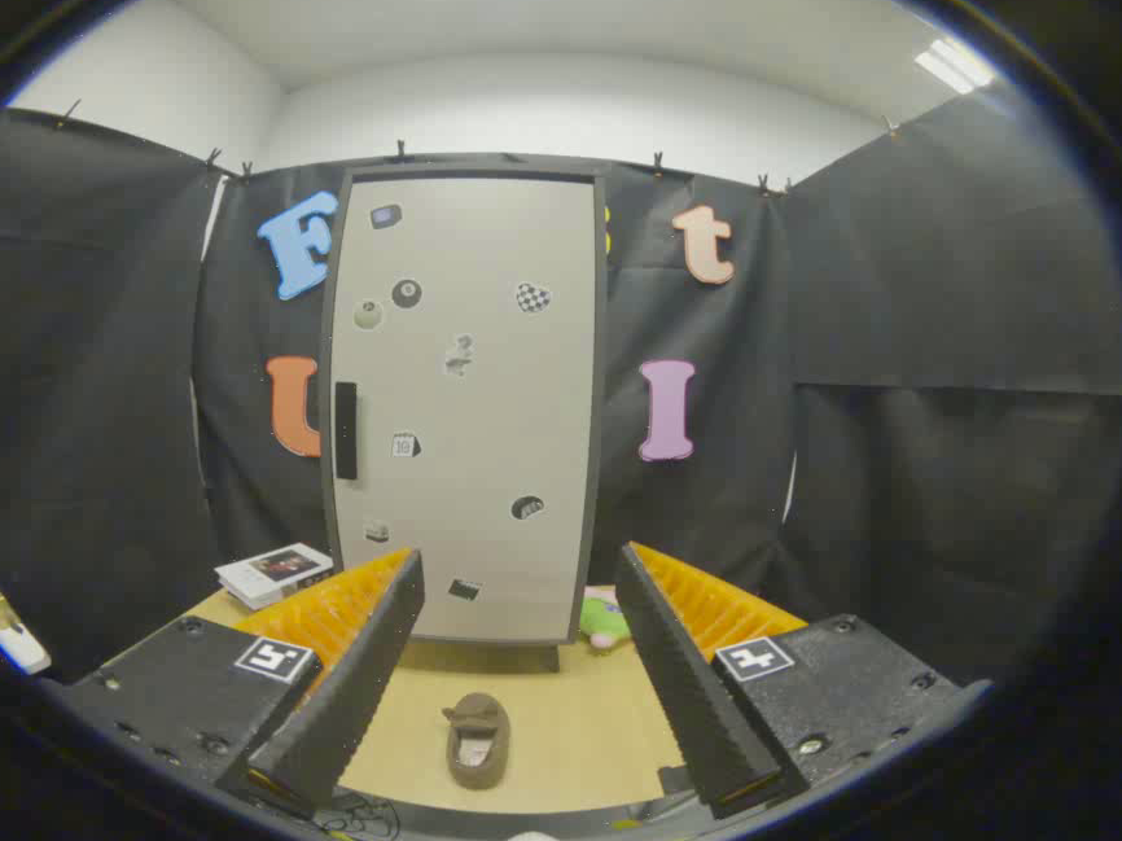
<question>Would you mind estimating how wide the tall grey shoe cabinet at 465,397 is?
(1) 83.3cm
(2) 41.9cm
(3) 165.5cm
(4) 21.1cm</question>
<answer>(2)</answer>
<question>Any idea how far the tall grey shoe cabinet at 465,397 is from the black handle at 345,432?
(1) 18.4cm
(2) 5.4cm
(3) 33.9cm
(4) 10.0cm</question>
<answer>(1)</answer>
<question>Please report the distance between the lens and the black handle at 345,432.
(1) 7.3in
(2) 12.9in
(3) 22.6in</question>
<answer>(3)</answer>
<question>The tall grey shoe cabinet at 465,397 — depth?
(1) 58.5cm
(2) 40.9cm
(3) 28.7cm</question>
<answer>(1)</answer>
